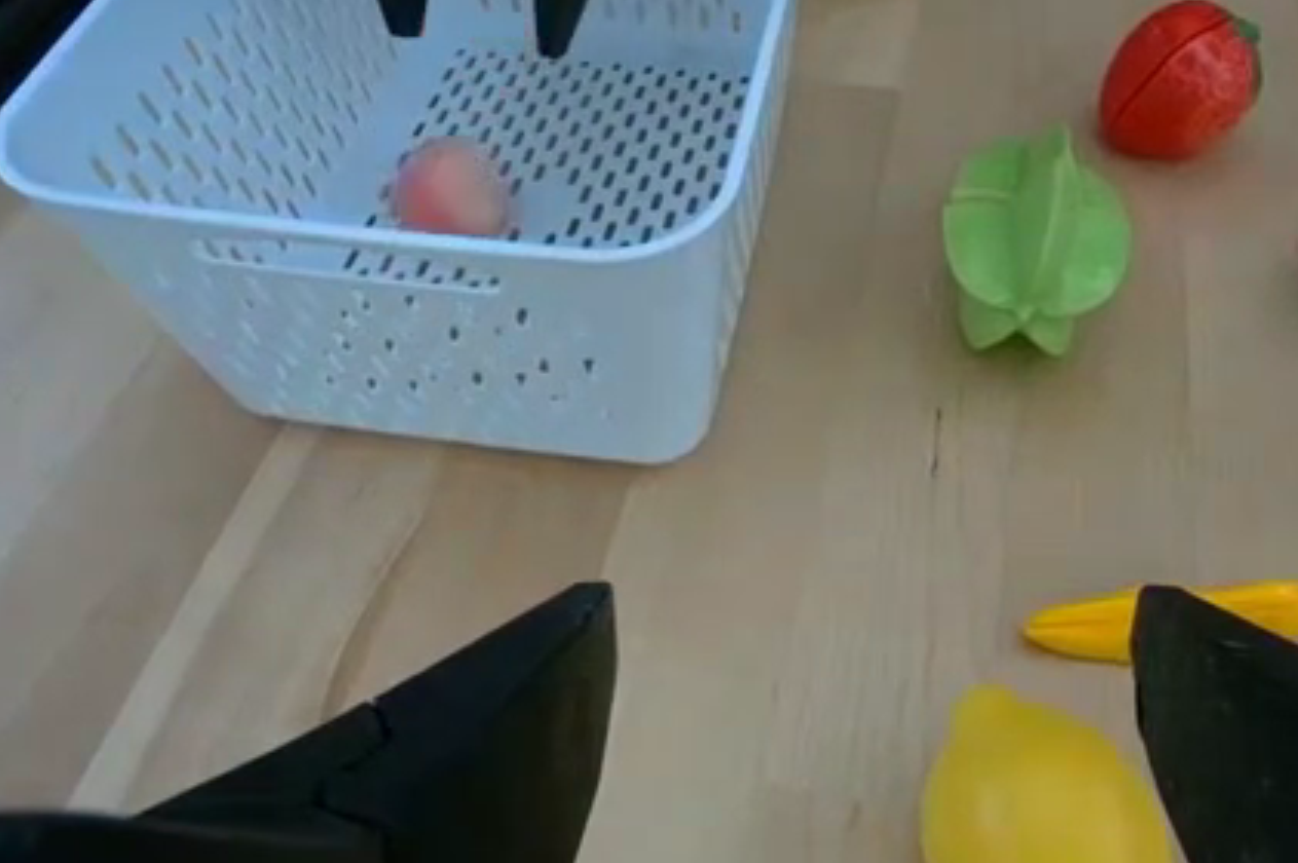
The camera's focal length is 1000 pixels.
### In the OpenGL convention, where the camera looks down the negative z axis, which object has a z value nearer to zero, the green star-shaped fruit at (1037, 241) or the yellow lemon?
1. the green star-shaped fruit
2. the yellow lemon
2.

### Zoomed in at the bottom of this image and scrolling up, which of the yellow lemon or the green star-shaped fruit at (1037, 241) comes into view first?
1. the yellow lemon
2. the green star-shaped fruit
1.

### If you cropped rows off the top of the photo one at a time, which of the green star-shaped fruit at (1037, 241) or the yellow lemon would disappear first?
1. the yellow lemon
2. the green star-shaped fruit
2.

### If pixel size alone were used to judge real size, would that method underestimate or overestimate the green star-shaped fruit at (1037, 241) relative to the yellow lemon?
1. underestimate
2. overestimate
1.

